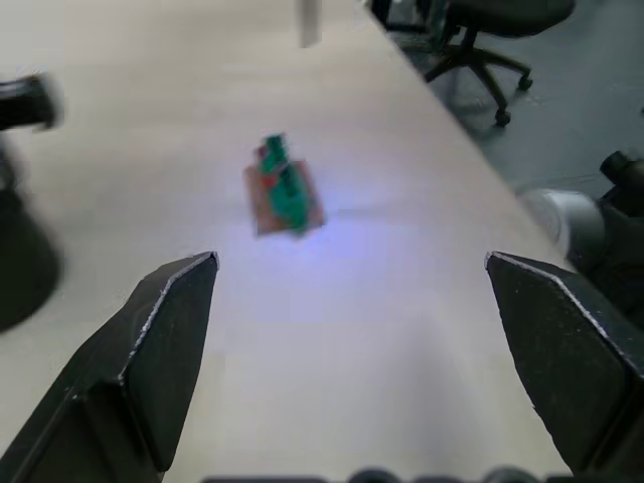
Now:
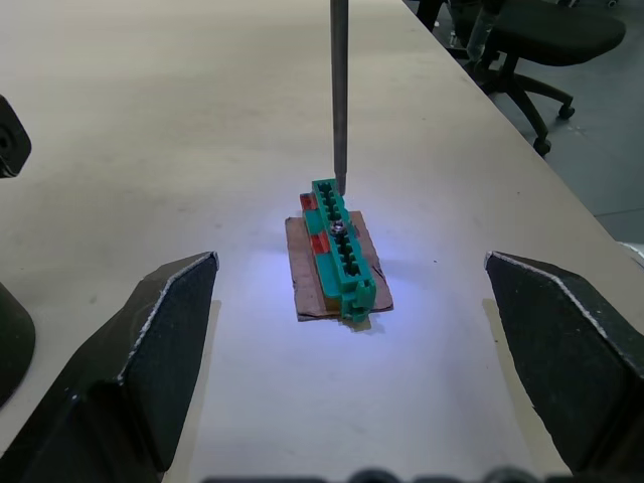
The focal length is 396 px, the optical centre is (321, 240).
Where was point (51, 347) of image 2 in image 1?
[70, 278]
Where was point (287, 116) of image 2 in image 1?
[246, 95]
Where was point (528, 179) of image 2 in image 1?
[443, 139]
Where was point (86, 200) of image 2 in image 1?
[81, 171]
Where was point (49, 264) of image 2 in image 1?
[59, 220]
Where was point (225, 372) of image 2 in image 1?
hidden
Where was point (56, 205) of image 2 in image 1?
[57, 176]
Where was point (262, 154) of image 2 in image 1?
[226, 128]
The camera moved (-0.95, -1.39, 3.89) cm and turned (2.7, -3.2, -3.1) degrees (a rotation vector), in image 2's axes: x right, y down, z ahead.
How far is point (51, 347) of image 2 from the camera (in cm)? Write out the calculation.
Match in image 1: (70, 278)
Lens distortion: small
With the camera's turn undone = (70, 278) rotated by (-2.7, 3.2, 3.1) degrees = (97, 283)
Disparity in y = 283 − 347 = -64 px
Pixels from centre = 283 − 240 = 43 px
Depth = (focal length × move down − pixels from centre × move ahead) / disparity = (396 × (-1.39) − 43 × 3.89) / (-64) = (-550.44 − 167.27) / (-64) = -717.71 / (-64) = 11.2 cm
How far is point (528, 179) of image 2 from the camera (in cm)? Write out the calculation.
Match in image 1: (443, 139)
Lens distortion: small
With the camera's turn undone = (443, 139) rotated by (-2.7, 3.2, 3.1) degrees = (471, 164)
Disparity in x = 471 − 528 = -57 px
Pixels from centre = 471 − 321 = 150 px
Depth = (focal length × move right − pixels from centre × move ahead) / disparity = (396 × (-0.95) − 150 × 3.89) / (-57) = (-376.2 − 583.5) / (-57) = -959.7 / (-57) = 16.8 cm
